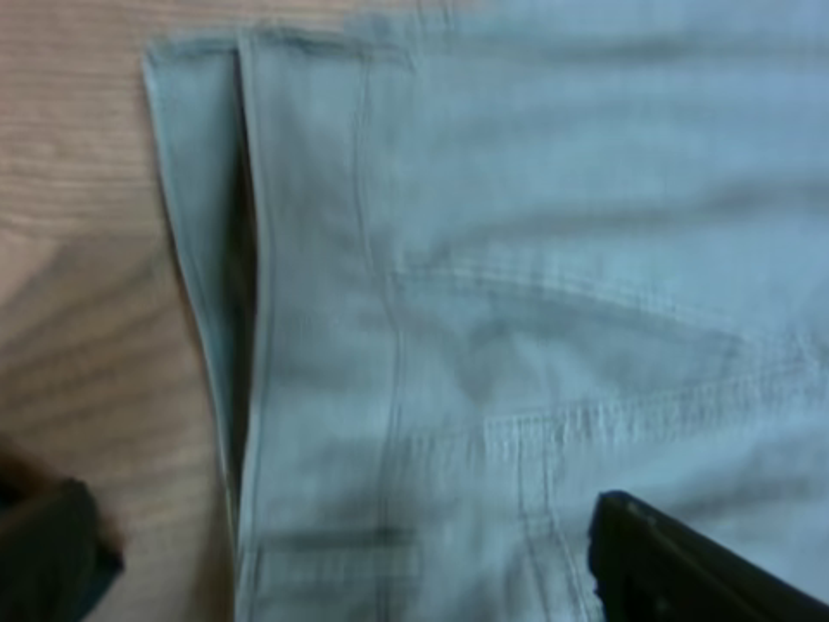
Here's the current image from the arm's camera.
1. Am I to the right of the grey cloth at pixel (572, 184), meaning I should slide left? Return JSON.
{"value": false}
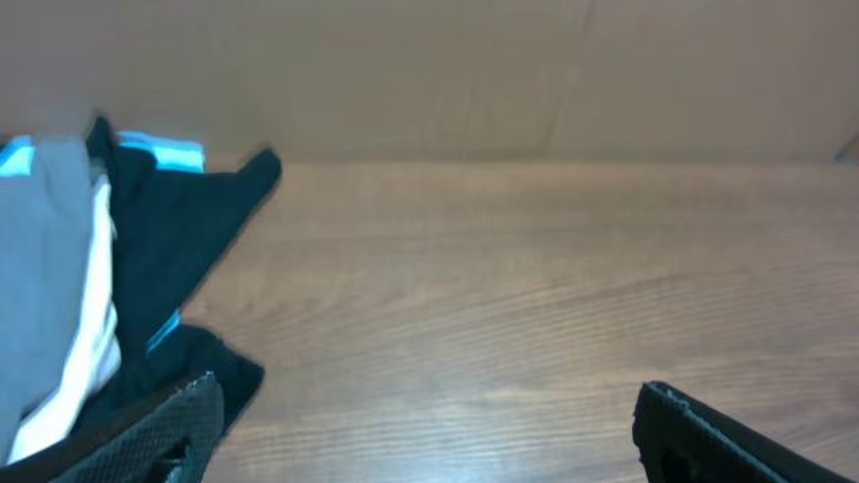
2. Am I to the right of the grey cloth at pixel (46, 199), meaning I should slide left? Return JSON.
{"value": true}
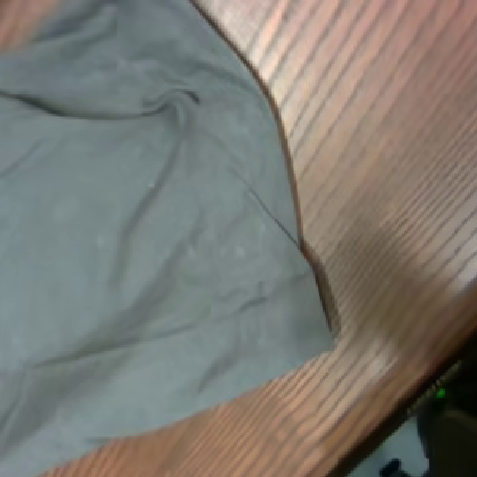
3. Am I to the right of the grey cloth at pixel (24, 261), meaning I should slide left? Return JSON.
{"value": true}
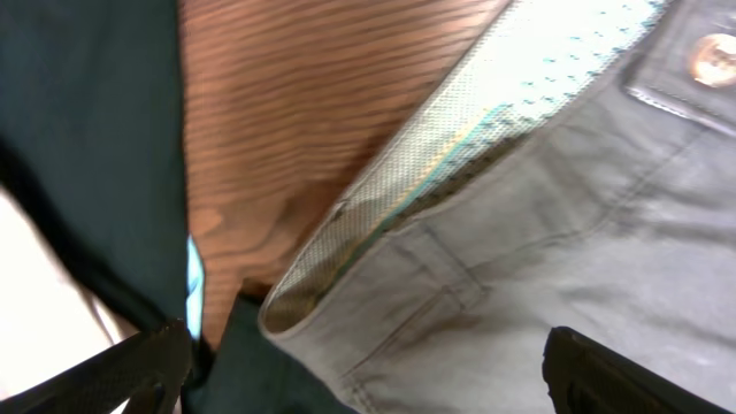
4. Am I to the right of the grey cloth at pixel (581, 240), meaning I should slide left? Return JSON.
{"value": false}
